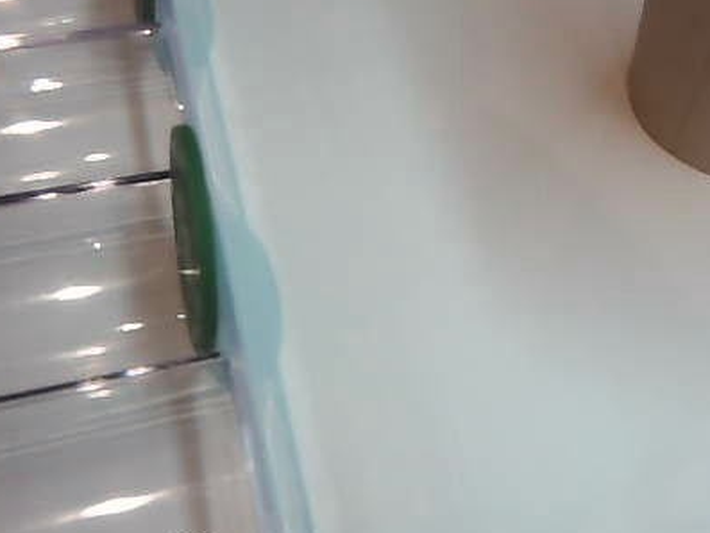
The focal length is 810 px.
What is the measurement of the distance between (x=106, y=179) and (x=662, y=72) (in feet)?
0.40

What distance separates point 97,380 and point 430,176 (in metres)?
0.08

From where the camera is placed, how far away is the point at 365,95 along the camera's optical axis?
0.19 m

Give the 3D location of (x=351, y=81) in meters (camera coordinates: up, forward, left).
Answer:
(0.043, 0.195, 0.001)

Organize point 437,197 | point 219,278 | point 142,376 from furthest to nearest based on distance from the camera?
point 437,197 > point 142,376 > point 219,278

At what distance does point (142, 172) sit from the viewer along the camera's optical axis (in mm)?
179

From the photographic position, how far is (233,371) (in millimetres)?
151

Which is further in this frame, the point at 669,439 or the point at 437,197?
the point at 437,197

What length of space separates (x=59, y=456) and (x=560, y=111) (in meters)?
0.13

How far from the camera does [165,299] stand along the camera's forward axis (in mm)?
161

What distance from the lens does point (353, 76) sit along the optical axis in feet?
0.64

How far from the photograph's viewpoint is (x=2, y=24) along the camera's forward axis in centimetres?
20.2

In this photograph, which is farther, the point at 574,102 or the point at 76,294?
the point at 574,102

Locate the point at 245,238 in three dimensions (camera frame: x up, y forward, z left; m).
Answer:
(0.006, 0.170, 0.022)

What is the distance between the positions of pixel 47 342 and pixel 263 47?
86 millimetres

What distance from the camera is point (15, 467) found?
0.14m

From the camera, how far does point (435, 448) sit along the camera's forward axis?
145 millimetres

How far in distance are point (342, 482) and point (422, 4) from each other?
0.13 meters

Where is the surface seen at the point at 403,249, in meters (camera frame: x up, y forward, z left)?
(0.004, 0.169, -0.010)

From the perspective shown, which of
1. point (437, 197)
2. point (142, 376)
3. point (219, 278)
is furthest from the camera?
point (437, 197)

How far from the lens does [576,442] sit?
0.478ft

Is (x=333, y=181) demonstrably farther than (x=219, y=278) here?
Yes

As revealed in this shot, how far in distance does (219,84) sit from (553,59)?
0.08m
